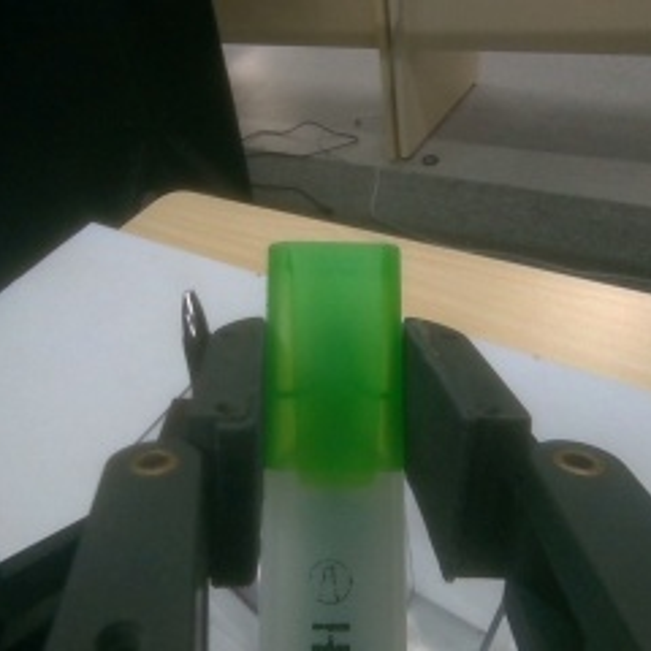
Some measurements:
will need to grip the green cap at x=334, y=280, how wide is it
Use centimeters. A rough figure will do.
2
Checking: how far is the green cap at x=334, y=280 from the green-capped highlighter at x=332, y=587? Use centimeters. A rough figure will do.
4
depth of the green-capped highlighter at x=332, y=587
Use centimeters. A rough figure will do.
8
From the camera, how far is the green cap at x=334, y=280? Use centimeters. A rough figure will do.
9
